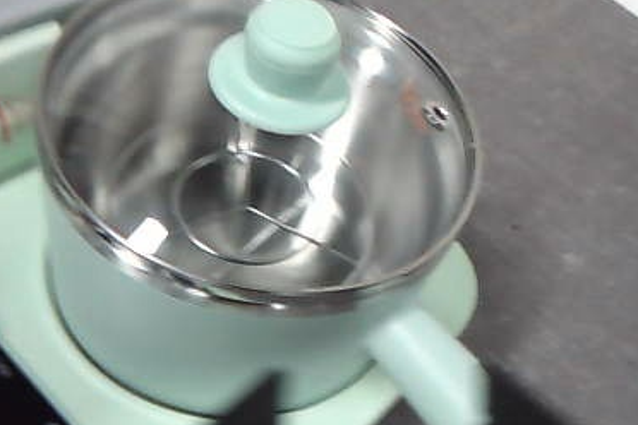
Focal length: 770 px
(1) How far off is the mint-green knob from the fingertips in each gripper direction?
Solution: left: 3.4cm, then up: 2.2cm, then forward: 14.2cm
